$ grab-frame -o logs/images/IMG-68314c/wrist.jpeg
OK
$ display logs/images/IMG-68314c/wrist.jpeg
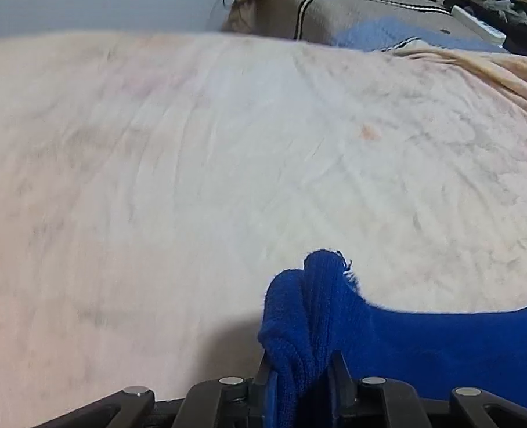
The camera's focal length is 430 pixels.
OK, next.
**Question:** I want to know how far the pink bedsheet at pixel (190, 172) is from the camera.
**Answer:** around 0.317 metres

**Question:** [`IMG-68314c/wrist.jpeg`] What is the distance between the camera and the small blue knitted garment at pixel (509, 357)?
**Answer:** around 0.227 metres

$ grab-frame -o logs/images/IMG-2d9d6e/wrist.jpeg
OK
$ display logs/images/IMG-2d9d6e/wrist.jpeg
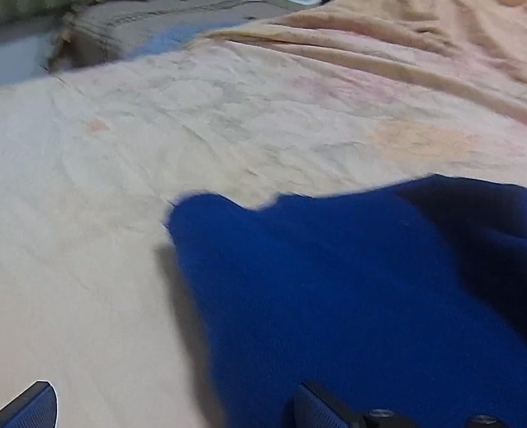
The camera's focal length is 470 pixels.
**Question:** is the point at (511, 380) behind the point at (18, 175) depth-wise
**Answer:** no

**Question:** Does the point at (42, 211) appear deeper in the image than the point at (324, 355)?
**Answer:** yes

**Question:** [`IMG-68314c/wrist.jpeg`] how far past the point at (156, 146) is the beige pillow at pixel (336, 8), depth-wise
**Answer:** around 0.493 metres

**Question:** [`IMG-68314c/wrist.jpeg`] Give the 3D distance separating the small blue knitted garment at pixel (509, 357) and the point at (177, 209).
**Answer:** around 0.236 metres

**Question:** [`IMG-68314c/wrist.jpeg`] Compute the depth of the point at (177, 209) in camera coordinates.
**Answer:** around 0.288 metres

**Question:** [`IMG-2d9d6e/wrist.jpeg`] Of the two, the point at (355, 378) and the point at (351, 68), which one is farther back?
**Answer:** the point at (351, 68)

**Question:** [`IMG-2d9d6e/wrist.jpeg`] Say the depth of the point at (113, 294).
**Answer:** around 0.253 metres

